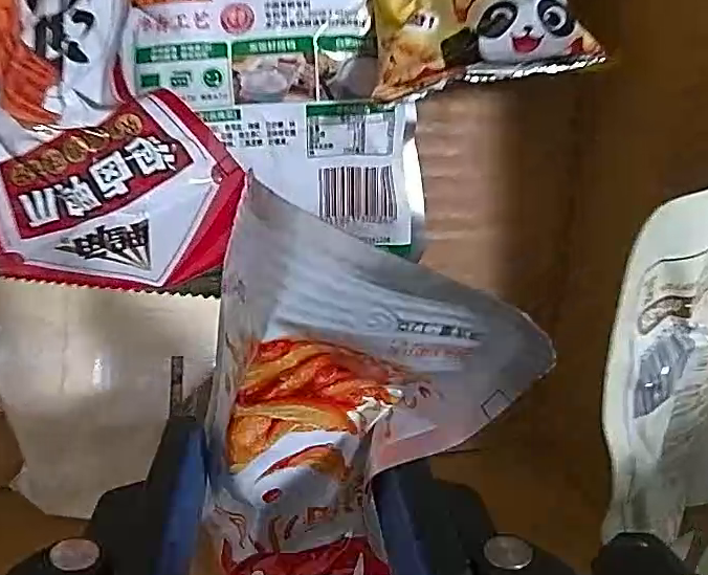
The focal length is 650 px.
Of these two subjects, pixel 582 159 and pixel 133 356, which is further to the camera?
pixel 582 159

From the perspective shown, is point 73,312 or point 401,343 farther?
point 73,312

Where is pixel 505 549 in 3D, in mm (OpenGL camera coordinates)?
(21, -36, -81)

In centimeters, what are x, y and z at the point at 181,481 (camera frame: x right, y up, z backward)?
(-2.7, -3.1, -9.7)

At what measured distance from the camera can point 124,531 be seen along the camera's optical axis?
0.083m

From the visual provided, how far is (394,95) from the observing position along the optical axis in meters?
0.181

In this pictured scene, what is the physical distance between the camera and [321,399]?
10.9 centimetres

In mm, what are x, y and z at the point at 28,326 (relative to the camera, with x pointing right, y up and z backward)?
(-80, -10, -145)

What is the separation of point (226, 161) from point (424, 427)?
0.377 ft

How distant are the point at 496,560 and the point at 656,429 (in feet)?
0.177

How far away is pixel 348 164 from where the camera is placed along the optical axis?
205mm

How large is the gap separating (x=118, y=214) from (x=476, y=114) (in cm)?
12.7

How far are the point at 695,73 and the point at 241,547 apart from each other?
0.597ft

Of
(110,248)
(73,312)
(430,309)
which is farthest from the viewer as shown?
(110,248)

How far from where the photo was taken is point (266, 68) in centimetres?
18.9

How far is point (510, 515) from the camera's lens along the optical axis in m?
0.222

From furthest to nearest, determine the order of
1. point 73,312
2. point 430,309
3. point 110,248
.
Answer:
1. point 110,248
2. point 73,312
3. point 430,309

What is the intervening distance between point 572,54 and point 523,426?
159mm

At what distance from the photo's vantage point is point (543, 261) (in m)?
0.248

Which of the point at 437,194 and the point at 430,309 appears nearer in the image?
the point at 430,309

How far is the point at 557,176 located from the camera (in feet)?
0.783

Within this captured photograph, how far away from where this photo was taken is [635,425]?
111mm

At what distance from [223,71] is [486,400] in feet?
0.423
